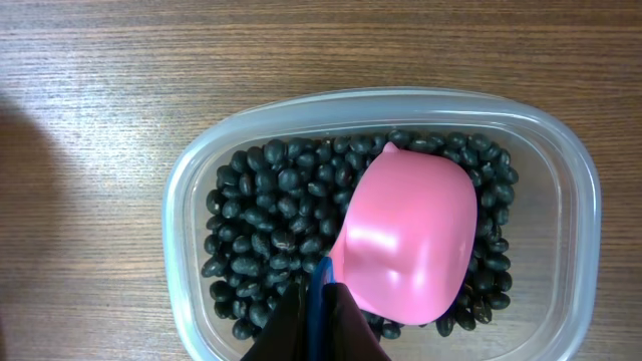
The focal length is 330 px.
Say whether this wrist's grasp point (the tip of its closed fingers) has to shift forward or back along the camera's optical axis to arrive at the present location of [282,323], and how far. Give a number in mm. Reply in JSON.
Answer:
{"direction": "back", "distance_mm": 27}

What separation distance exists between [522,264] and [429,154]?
110 mm

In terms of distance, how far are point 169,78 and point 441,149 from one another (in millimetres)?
153

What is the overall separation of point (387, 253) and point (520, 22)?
148 millimetres

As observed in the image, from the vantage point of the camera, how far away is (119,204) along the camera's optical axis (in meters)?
0.198

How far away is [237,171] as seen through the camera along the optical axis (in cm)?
13.6

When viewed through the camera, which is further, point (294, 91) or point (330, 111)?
point (294, 91)

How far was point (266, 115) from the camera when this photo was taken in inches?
4.61

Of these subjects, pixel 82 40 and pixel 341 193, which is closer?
pixel 341 193

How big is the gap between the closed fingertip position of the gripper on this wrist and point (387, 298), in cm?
4.2

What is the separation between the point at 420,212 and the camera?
0.122 meters

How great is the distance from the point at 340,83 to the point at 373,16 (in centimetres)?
4.0

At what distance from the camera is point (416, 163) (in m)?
0.132

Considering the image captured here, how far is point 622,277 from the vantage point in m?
0.191

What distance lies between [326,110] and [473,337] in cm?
17.6

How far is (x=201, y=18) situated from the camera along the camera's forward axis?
0.180m

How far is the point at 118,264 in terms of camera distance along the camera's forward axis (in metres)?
0.204

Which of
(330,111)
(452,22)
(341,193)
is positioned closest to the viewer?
(330,111)

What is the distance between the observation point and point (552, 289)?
0.194m

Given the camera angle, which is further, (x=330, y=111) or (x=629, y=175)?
(x=629, y=175)

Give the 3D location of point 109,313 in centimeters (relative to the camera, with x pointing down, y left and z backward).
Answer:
(8.7, 13.5, -20.9)

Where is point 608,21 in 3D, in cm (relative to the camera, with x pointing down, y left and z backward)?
(-8.4, -15.4, -17.1)

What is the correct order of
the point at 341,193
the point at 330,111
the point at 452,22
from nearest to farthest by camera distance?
the point at 330,111, the point at 341,193, the point at 452,22

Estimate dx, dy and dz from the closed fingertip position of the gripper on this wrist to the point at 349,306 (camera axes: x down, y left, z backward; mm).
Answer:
(-5, -8, 19)

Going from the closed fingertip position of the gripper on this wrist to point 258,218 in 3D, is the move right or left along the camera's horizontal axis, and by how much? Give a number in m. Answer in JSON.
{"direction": "left", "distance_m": 0.024}

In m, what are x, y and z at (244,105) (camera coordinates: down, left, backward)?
(-0.042, 0.042, -0.186)

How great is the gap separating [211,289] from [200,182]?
4.7cm
